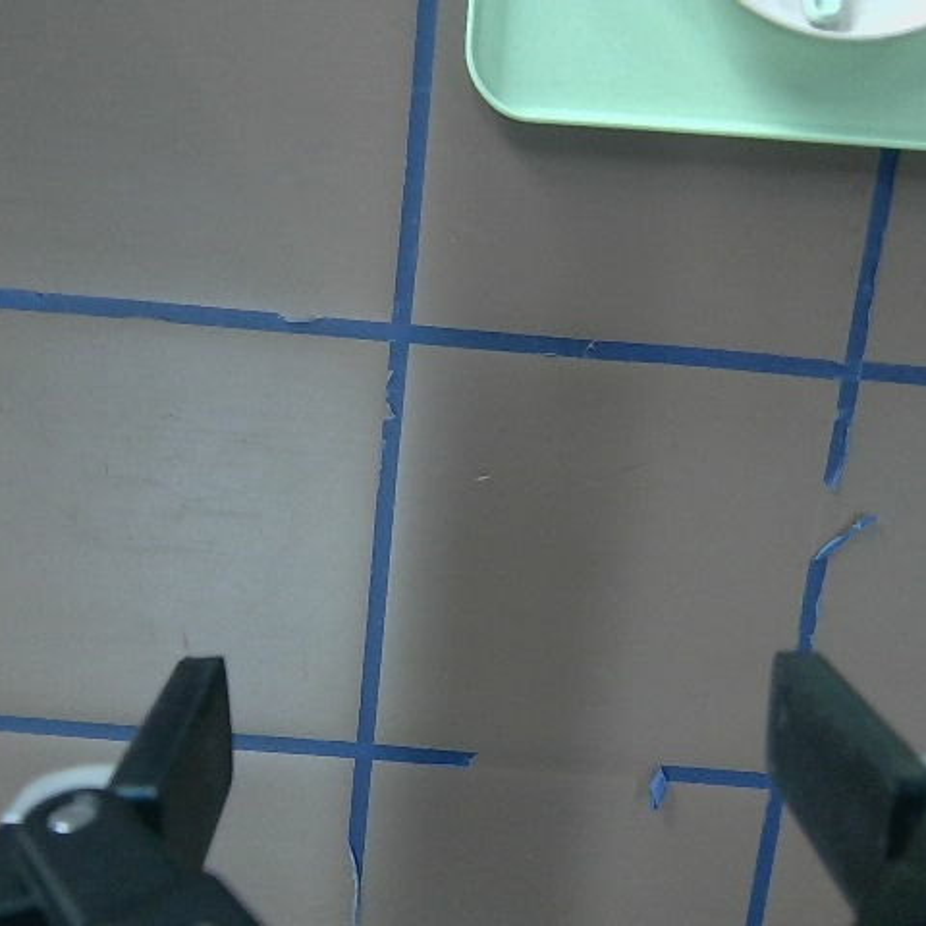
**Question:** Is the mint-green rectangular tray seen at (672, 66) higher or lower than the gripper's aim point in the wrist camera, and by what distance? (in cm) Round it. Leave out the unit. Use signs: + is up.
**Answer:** 17

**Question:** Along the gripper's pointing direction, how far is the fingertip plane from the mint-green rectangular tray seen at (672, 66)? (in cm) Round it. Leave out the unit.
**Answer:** 33

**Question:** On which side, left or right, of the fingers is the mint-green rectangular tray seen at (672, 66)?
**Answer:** right

